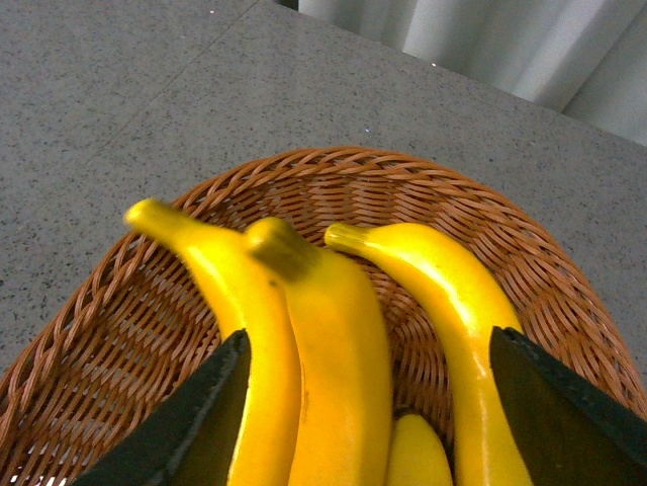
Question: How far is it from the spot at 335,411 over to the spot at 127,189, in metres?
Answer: approx 0.215 m

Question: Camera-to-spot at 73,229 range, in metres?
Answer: Roughly 0.260 m.

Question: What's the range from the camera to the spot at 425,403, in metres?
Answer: Somewhere near 0.217 m.

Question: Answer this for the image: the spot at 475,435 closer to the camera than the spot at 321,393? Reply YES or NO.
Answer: NO.

